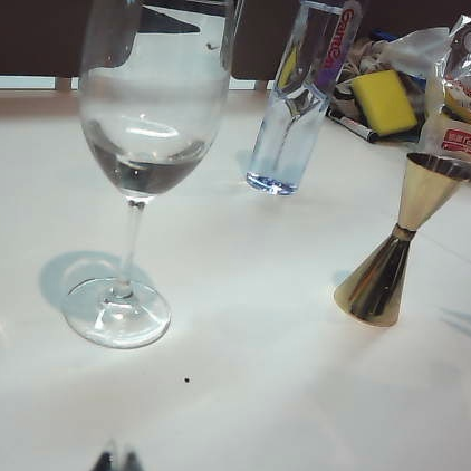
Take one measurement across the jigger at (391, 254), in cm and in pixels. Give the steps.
Real size ≈ 12.9 cm
Opposite edges: (359, 319), (440, 157)
Apparent size = √((440 - 359)² + (319 - 157)²) = 181 px
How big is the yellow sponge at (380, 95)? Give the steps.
Real size ≈ 10.1 cm
Opposite edges: (371, 74), (397, 132)
Apparent size = √((397 - 371)² + (132 - 74)²) = 64 px
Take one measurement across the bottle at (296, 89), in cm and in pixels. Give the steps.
Real size ≈ 5.7 cm
Opposite edges: (274, 82), (328, 100)
Apparent size = √((328 - 274)² + (100 - 82)²) = 57 px
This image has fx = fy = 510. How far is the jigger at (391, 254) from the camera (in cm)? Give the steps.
Depth = focal length · real size / apparent size = 510 · 12.9 / 181 = 36.3 cm
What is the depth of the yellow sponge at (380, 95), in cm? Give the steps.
Depth = focal length · real size / apparent size = 510 · 10.1 / 64 = 80.5 cm
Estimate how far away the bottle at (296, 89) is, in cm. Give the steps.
Depth = focal length · real size / apparent size = 510 · 5.7 / 57 = 51.0 cm
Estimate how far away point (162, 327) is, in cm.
33.9
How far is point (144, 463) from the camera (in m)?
0.255
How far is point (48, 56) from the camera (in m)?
0.672
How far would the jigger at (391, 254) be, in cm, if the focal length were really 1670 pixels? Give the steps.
Depth = focal length · real size / apparent size = 1670 · 12.9 / 181 = 119.0 cm
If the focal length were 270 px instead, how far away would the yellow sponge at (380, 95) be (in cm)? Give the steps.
Depth = focal length · real size / apparent size = 270 · 10.1 / 64 = 42.6 cm
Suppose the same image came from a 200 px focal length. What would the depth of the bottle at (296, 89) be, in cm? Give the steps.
Depth = focal length · real size / apparent size = 200 · 5.7 / 57 = 20.0 cm
